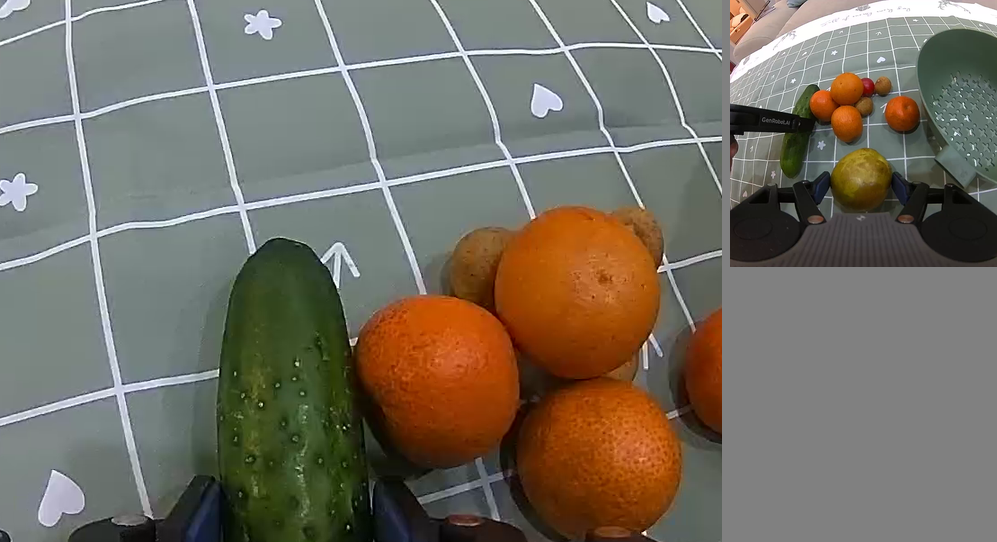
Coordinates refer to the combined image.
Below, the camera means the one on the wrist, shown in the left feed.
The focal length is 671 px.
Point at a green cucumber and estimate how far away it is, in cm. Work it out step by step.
Location: (291, 453)
Edges: (216, 467), (366, 455)
Apparent size = √((366 − 216)² + (467 − 455)²) = 150 px
Physical size ≈ 3.4 cm
Distance = focal length × physical size / apparent size = 671 × 3.4 / 150 = 15.2 cm
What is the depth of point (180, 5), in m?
0.23
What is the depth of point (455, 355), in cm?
15.5
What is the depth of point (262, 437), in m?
0.14
